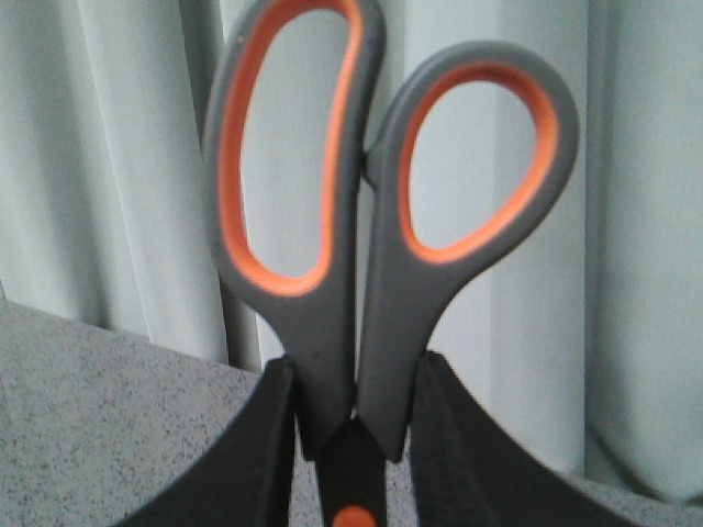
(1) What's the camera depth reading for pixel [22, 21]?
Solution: 443 mm
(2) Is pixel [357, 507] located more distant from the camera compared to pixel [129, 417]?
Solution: no
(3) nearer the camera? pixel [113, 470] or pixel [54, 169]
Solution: pixel [113, 470]
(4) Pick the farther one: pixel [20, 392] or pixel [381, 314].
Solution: pixel [20, 392]
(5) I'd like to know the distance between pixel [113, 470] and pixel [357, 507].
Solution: 284 mm
